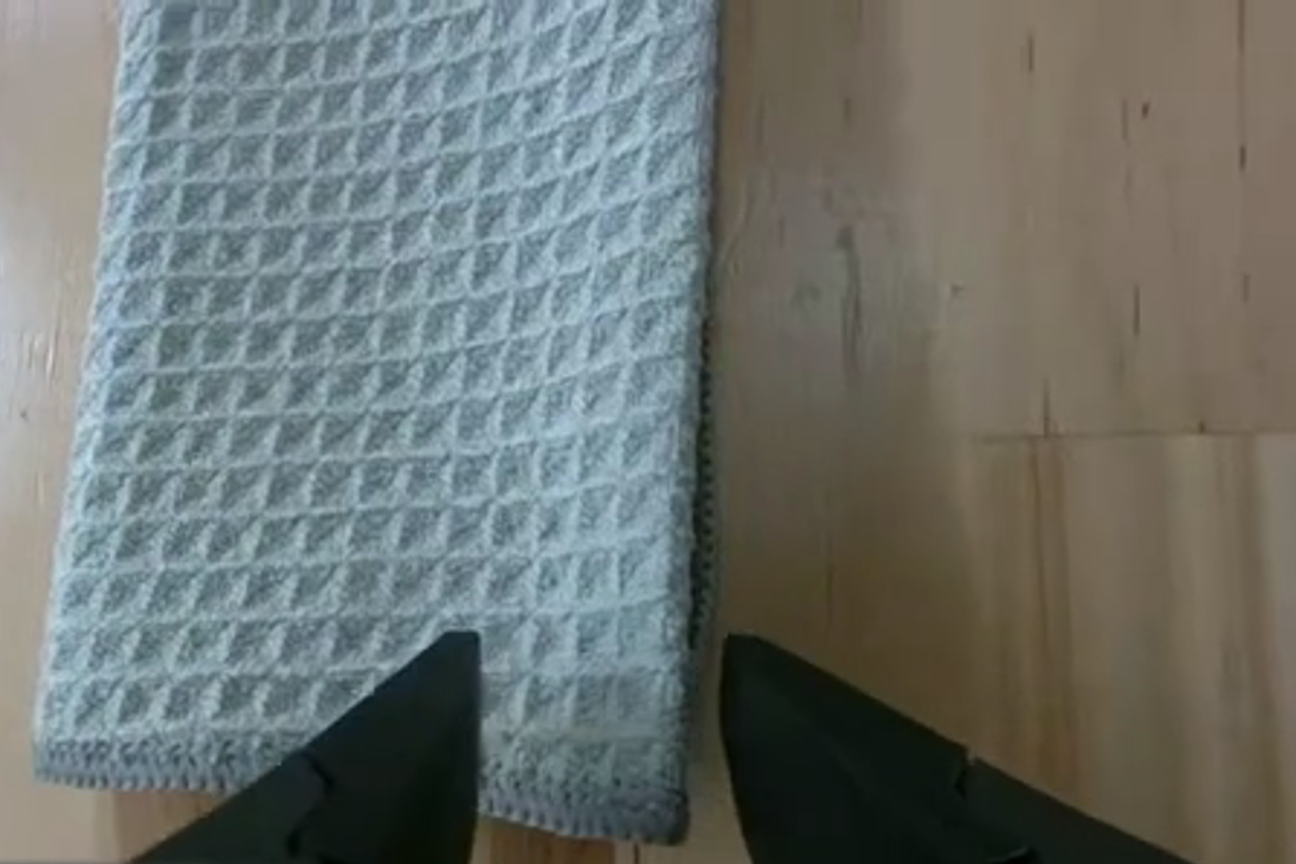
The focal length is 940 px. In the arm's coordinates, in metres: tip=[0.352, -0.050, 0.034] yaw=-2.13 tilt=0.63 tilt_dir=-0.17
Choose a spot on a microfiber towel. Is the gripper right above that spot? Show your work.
Microfiber towel: pixel (387, 416)
Spot straight below the gripper: (619, 696)
Gap right in the picture ≈ -0.034 m
Gap up in the picture ≈ 0.041 m
Picture right, in the arm's axes = (cos(yaw), sin(yaw)) = (cos(-2.13), sin(-2.13)) = (-0.531, -0.848)
Picture up, in the arm's axes = (-sin(yaw), cos(yaw)) = (0.848, -0.531)
Move = gap right × picture right + gap up × picture up = -0.034 × (-0.531, -0.848) + 0.041 × (0.848, -0.531) = (0.053, 0.007) m
Goal = tip + move = (0.352, -0.050) + (0.053, 0.007) = (0.405, -0.043) m
Length of the move = √(0.053² + 0.007²) = 0.053 m
Lined up (within 0.02 m)? 0.053 ≥ 0.02, so no
